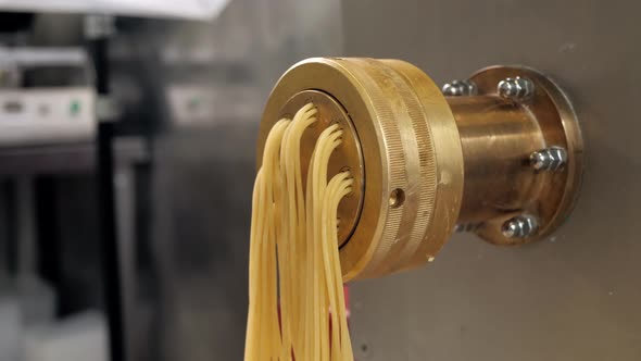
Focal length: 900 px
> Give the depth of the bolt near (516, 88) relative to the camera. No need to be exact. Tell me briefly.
47cm, roughly.
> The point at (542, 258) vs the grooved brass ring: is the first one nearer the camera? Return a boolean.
false
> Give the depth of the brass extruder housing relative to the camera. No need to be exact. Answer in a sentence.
It's roughly 40cm from the lens.
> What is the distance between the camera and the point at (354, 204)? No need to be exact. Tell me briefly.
Close to 40cm.
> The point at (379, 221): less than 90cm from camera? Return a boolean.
true
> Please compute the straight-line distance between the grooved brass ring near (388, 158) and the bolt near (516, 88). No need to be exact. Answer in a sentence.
That's roughly 12cm.
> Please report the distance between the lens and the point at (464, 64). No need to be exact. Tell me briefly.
About 52cm.
